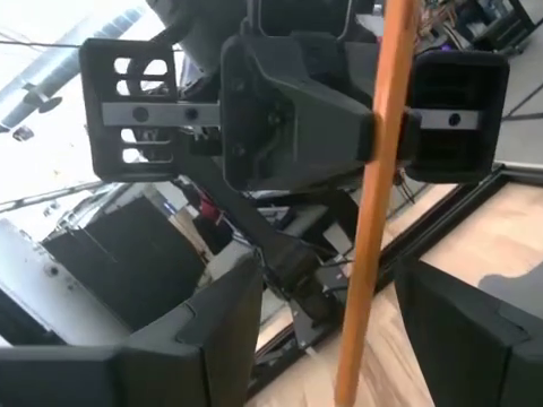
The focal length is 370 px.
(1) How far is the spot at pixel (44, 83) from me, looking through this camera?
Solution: 3418mm
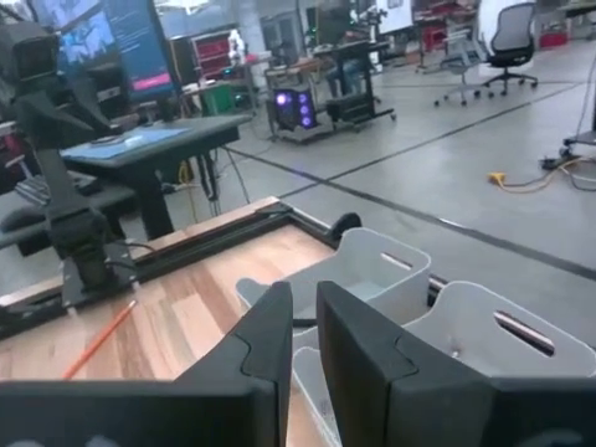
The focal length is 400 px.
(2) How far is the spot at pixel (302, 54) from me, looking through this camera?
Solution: 5406mm
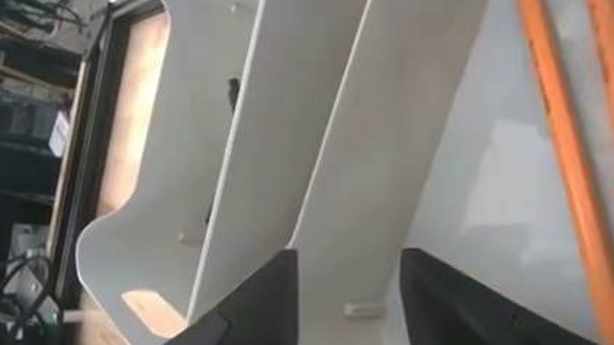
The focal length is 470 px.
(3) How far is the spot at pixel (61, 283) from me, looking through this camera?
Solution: 495mm
